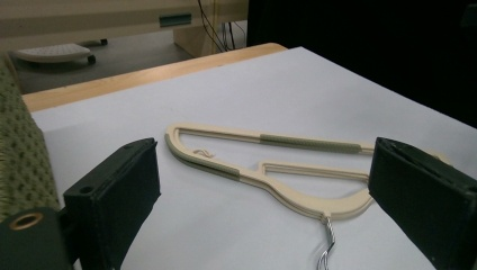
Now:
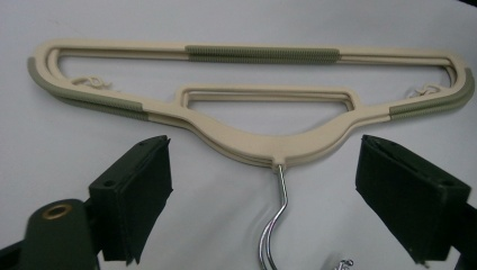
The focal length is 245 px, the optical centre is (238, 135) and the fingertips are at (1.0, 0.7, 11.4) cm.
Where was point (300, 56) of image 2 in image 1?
[334, 147]
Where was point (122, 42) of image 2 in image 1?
[219, 127]
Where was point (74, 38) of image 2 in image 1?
[189, 123]
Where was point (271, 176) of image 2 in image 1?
[321, 225]
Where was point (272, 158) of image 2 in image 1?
[323, 212]
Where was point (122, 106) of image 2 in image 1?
[226, 170]
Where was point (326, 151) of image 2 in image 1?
[357, 212]
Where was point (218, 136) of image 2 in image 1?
[288, 195]
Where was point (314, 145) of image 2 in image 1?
[349, 207]
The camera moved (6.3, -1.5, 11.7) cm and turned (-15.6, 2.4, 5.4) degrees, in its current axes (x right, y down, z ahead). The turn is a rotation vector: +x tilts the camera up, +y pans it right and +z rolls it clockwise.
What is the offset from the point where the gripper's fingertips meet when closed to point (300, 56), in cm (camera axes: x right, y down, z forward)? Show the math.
Match in image 1: (334, 147)
Lens distortion: small
Without the rotation = (334, 147) rotated by (15.6, -2.4, -5.4) degrees = (322, 71)
Parallax in x = 322 - 300 = 22 px
Pixels from centre = 322 - 238 = 84 px
Depth = (focal length * move right - pixels from centre * move ahead) / parallax = (245 * 6.3 - 84 * 11.7) / 22 = (1543.5 - 982.8) / 22 = 560.7 / 22 = 25.5 cm
Right of the camera = (x - centre x) * depth / focal length = (300 - 238) * 25.5 / 245 = 6.5 cm
Down from the camera = (y - centre y) * depth / focal length = (56 - 135) * 25.5 / 245 = -8.2 cm
Offset = (right, down, depth) - fingertips = (6.5, -8.2, 25.5) - (1.0, 0.7, 11.4) = (5.5, -8.9, 14.1) cm
Between the fingers? no
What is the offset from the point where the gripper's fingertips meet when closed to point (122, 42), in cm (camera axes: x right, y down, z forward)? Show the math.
Match in image 1: (219, 127)
Lens distortion: small
Without the rotation = (219, 127) rotated by (15.6, -2.4, -5.4) degrees = (203, 60)
Parallax in x = 203 - 122 = 81 px
Pixels from centre = 203 - 238 = -35 px
Depth = (focal length * move right - pixels from centre * move ahead) / parallax = (245 * 6.3 - (-35) * 11.7) / 81 = (1543.5 - (-409.5)) / 81 = 1953 / 81 = 24.1 cm
Right of the camera: about -11.6 cm
Down from the camera: about -9.2 cm
Offset = (right, down, depth) - fingertips = (-11.6, -9.2, 24.1) - (1.0, 0.7, 11.4) = (-12.6, -9.9, 12.7) cm
Between the fingers? no
